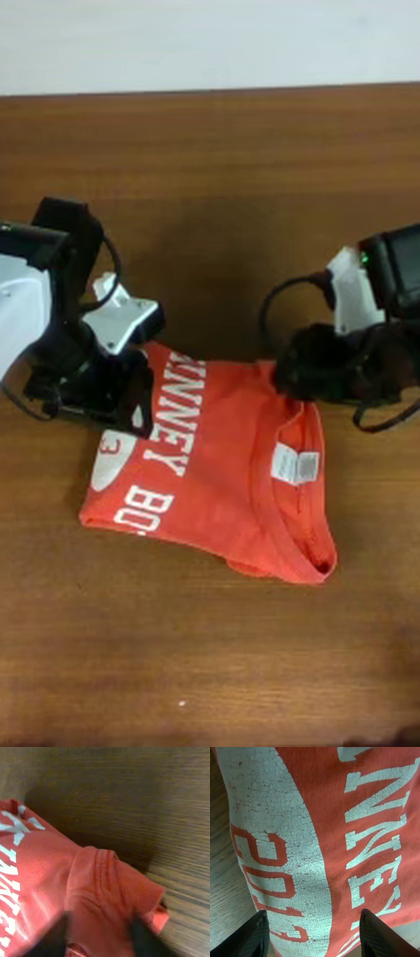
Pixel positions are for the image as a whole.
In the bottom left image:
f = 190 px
Question: Please check if the fingers are aligned to the shirt at (31, 881) within 3 centimeters.
Options: No | Yes
Answer: No

Question: Quick check: fingertips to the shirt at (31, 881), along the approach axis, how far?
Options: 4.2 centimeters | 2.8 centimeters | 1.8 centimeters | 1.2 centimeters
Answer: 4.2 centimeters

